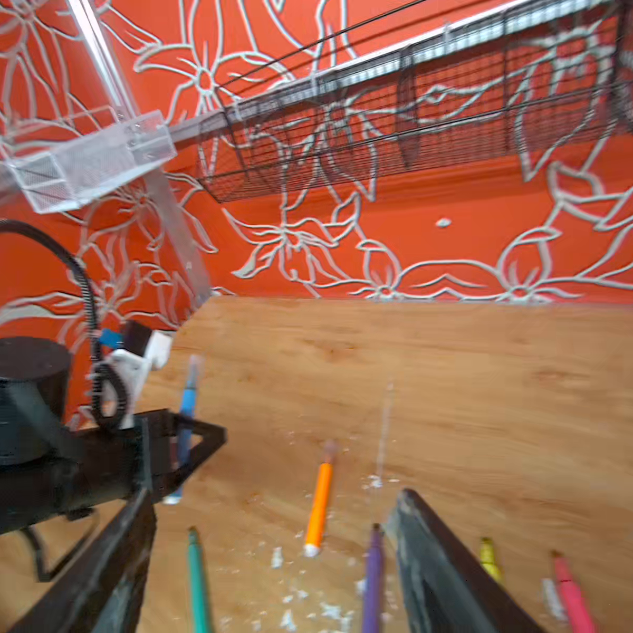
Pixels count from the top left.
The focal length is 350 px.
- After the wrist spins the camera half a turn around its viewing axis, where would the green pen @ (x=199, y=592) be relative to the pink-red pen @ (x=572, y=598): right or left?
- right
- Suppose a hand passes sideways just in front of the lens, blocking the orange pen @ (x=315, y=528) later than the green pen @ (x=199, y=592). From which side, left or right, did it enter?
- left
- Is it wrong to say that the pink-red pen @ (x=572, y=598) sits left of the purple pen @ (x=375, y=559) from the camera's point of view?
- yes
- Which way, right or left, should a helper shove the orange pen @ (x=315, y=528), as seen by the camera, so the gap between it and the gripper grows?
- right
